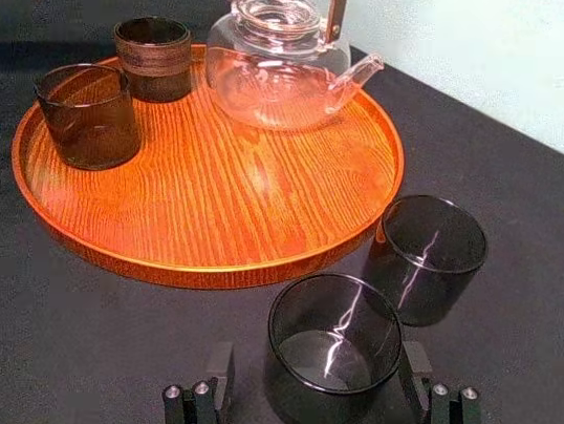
Which sits closer to the camera, point 251,196 or point 29,290, in this frame?
Point 29,290.

If I drew a straight line from point 232,25 to point 29,290, how long would it be? No need to be exact.
0.27 meters.

What's the range from the camera to point 232,25? No need to be exact.
0.38 meters.

is point 350,385 closer than 0.5 meters to the camera
(Y/N)
Y.

Need to know if point 296,136 is further from the camera than point 332,316. (Y/N)
Y.

Measure point 296,136 to point 350,385, straight line. No need to be exact.
0.24 meters.

what is distance of point 297,103 to the camera
No need to be exact.
0.38 meters.

